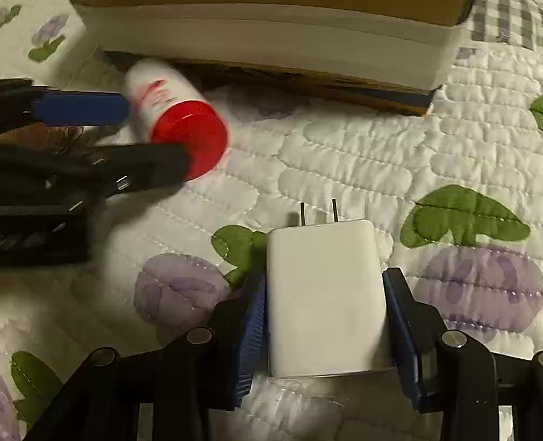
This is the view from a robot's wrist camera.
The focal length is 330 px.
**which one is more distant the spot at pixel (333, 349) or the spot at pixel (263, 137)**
spot at pixel (263, 137)

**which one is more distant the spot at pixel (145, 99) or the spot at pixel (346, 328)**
spot at pixel (145, 99)

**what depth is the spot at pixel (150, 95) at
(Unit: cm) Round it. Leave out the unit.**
15

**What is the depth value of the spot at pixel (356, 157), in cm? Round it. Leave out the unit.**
14

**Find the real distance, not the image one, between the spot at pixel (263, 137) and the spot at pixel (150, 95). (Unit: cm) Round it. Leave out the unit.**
6

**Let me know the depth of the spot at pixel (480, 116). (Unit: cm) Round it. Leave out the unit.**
13

